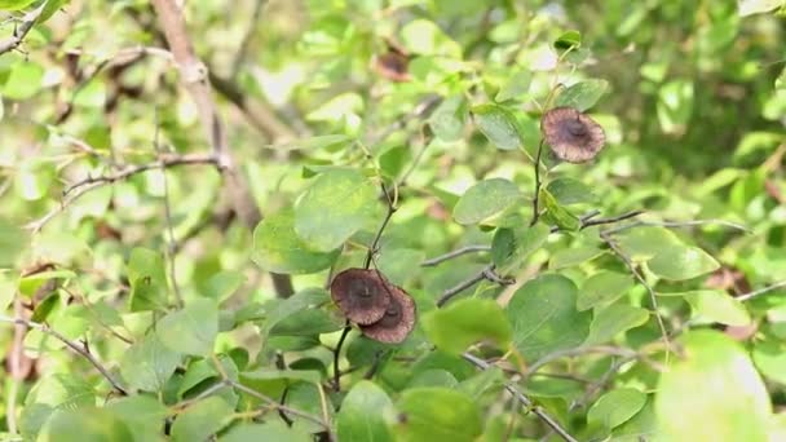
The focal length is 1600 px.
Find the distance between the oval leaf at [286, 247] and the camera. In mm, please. 620 mm
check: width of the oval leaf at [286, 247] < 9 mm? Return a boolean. false
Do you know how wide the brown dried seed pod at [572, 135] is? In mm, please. 25 mm
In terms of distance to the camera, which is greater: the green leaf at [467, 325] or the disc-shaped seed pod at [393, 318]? the disc-shaped seed pod
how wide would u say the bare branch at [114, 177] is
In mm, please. 4 mm
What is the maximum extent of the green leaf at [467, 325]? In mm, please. 26 mm
